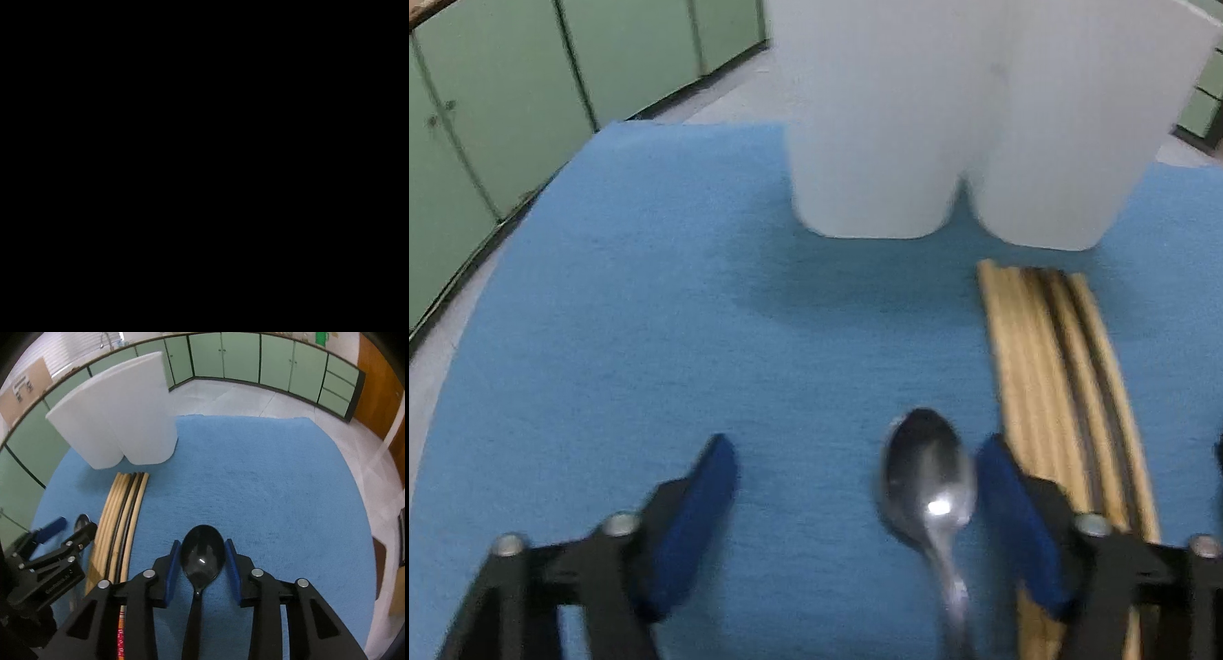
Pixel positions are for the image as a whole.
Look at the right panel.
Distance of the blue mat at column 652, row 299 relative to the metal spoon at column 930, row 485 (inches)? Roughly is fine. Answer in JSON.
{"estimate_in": 5}
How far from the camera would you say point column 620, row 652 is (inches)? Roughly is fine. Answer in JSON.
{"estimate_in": 2}
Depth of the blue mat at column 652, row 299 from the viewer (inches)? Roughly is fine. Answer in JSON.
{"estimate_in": 7}
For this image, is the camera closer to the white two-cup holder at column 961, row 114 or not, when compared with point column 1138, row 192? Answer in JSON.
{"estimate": true}
